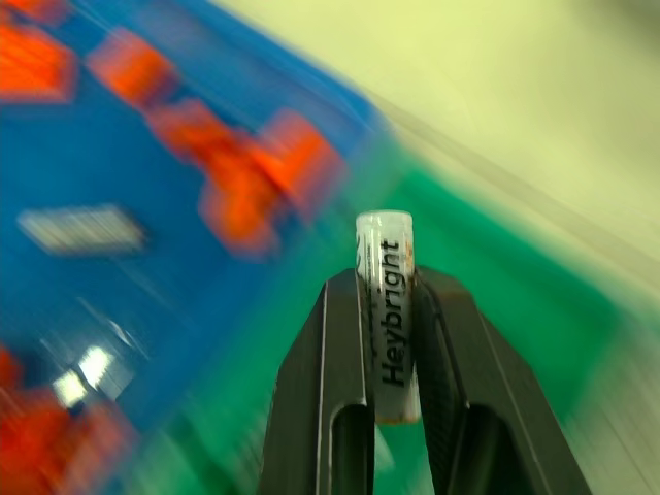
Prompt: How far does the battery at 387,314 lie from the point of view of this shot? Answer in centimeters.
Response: about 8.6 centimeters

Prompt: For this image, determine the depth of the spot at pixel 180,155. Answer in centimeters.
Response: about 20.7 centimeters

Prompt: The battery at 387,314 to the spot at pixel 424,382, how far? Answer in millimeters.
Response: about 16 millimeters

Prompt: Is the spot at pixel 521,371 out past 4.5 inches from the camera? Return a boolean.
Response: false

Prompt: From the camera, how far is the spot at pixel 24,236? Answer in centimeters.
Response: about 19.6 centimeters

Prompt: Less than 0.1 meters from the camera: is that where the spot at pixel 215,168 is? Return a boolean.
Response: false

